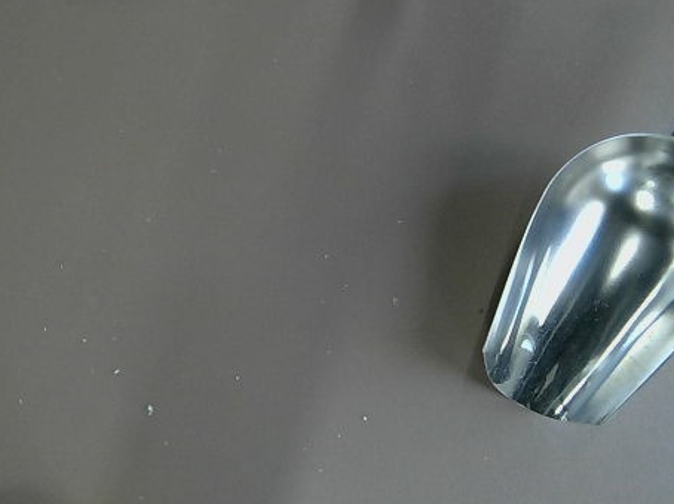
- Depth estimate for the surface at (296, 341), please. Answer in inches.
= 14.3
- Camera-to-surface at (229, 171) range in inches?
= 14.7
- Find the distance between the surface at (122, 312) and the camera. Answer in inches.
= 14.5
